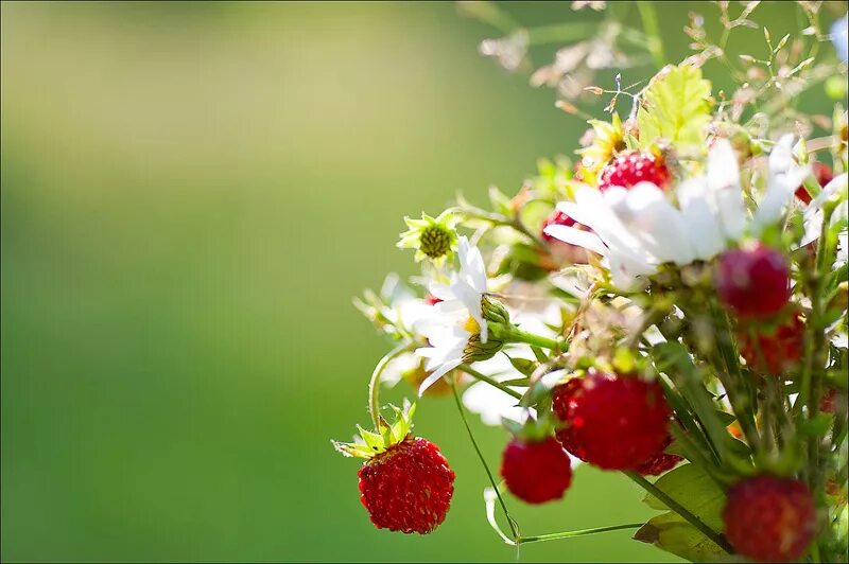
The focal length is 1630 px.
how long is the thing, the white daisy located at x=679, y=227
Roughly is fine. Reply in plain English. Estimated 3 cm.
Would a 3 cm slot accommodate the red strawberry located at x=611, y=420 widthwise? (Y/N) Y.
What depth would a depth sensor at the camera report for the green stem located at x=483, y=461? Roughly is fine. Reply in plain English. Around 24 cm.
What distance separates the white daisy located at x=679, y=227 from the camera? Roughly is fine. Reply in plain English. Looks like 21 cm.
